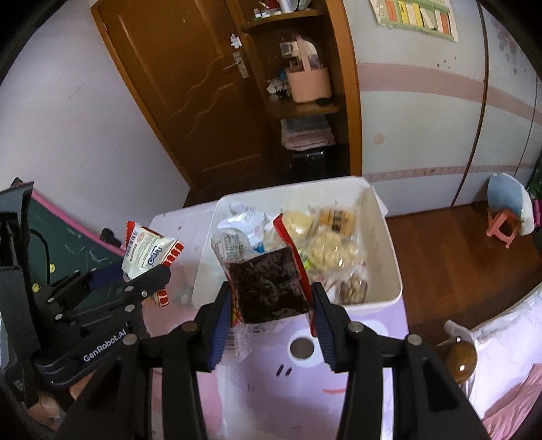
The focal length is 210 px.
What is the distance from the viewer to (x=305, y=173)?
1168 millimetres

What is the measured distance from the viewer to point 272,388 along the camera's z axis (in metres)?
0.268

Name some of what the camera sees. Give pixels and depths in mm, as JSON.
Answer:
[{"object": "dark snack bag", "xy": [268, 284], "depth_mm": 112}]

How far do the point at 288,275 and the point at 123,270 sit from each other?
0.163 metres

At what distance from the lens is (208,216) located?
21.75 inches

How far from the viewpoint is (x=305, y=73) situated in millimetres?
651

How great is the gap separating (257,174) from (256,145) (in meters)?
0.273

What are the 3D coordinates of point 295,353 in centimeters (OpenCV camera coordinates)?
(4.0, 19.7, 29.7)

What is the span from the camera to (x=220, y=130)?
134.9cm

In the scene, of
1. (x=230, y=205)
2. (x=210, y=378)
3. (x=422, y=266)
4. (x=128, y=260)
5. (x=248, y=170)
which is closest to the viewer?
(x=128, y=260)

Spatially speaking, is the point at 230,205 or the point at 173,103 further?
the point at 173,103

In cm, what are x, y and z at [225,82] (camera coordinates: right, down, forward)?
(-29.7, -97.1, 105.1)

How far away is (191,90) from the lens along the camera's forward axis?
42.37 inches

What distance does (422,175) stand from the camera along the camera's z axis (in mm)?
858

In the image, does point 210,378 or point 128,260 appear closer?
point 128,260

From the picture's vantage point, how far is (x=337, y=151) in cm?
98.1

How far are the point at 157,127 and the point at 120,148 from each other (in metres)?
0.413

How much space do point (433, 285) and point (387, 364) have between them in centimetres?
114.1
